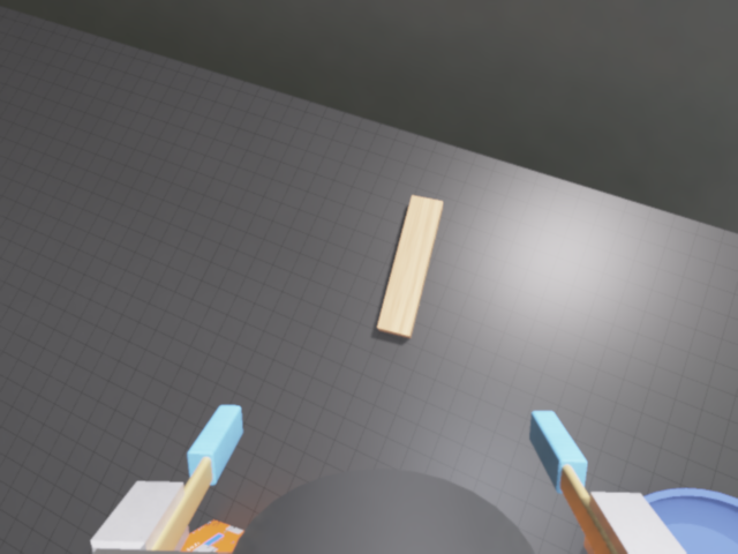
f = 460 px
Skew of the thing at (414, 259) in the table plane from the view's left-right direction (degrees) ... 75 degrees
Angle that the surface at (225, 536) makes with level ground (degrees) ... 90 degrees
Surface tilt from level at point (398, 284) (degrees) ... 0 degrees
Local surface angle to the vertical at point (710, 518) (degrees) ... 68 degrees
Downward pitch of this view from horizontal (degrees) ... 74 degrees
